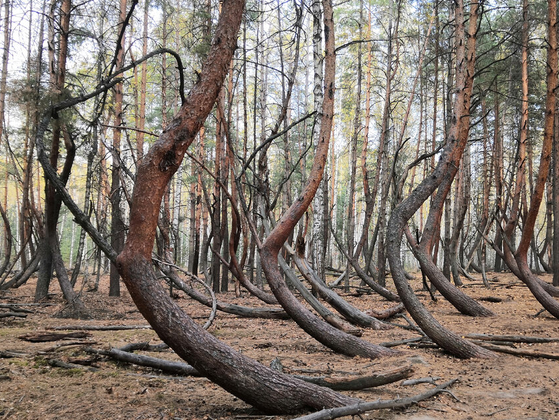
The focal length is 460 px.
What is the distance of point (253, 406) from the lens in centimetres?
408

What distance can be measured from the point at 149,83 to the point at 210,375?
19329 mm

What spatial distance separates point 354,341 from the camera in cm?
628

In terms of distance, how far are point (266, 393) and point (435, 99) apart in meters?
14.3

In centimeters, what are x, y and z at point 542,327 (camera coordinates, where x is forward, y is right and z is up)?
(821, 490, -219)

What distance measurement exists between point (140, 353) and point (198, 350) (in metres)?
3.17

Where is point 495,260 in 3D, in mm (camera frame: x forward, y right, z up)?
(27395, 13351, -3084)

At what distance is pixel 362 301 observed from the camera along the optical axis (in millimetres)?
13048

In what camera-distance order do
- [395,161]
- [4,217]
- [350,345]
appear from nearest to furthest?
[350,345], [395,161], [4,217]

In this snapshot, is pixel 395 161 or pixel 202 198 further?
pixel 202 198

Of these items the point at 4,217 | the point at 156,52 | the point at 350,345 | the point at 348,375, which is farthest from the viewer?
the point at 4,217

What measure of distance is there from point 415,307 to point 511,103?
17.2 metres

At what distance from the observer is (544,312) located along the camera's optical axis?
32.6 ft

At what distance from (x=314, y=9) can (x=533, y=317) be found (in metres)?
8.35

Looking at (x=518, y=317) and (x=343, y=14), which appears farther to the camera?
(x=343, y=14)

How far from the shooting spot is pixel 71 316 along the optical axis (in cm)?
972

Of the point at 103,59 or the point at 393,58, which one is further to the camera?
the point at 393,58

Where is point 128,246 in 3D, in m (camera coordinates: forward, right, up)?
(3.49, -1.08, -0.27)

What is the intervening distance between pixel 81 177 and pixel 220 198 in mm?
11521

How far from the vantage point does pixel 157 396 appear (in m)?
4.64

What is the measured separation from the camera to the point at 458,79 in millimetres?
8175

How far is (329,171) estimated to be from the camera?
2152cm

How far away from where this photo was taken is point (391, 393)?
4.53m
